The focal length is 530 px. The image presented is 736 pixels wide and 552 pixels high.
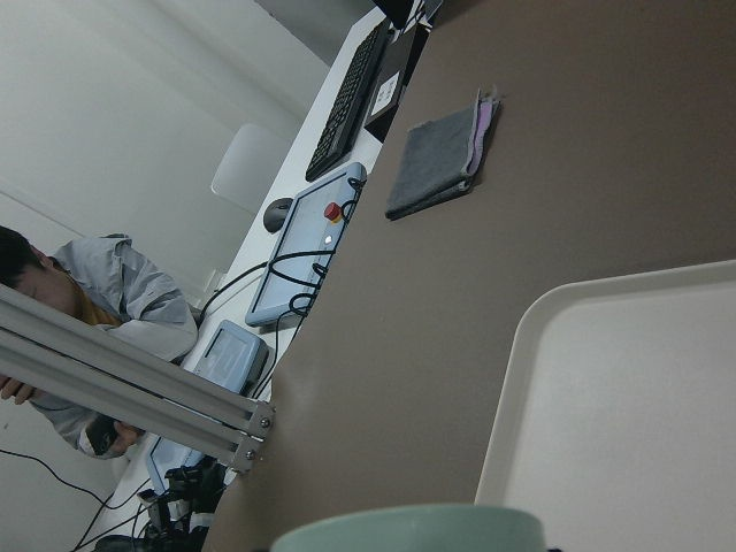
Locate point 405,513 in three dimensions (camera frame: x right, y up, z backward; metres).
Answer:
(0.011, -0.070, -0.159)

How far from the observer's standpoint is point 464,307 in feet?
1.390

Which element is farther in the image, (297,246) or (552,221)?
(297,246)

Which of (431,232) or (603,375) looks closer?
(603,375)

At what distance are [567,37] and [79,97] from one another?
2.390m

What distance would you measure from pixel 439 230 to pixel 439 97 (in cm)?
23.3

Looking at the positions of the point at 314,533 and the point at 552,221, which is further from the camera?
the point at 552,221

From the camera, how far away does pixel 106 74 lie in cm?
238.4

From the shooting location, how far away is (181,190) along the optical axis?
2.567 metres

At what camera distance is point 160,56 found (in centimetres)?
246.4

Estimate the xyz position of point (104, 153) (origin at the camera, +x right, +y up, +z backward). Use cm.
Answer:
(-117.8, 55.9, -237.8)

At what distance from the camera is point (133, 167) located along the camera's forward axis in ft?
8.035

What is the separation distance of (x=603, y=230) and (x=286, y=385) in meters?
0.355

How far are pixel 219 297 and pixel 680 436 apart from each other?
3.667ft

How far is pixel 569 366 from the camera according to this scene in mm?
321

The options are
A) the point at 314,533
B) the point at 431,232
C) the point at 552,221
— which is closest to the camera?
the point at 314,533

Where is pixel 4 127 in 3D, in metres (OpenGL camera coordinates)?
(-1.486, 0.620, -2.167)

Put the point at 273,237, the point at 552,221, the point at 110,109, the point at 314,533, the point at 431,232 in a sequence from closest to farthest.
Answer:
1. the point at 314,533
2. the point at 552,221
3. the point at 431,232
4. the point at 273,237
5. the point at 110,109

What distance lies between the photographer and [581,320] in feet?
1.086

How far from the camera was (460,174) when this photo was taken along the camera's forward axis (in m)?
0.500

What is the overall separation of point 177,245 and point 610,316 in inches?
97.88

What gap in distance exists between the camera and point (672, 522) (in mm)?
240

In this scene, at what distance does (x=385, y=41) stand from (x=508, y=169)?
0.886 metres
